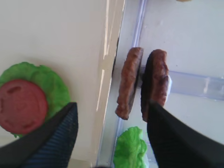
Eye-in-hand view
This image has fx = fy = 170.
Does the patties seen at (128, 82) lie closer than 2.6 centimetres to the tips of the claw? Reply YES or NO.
NO

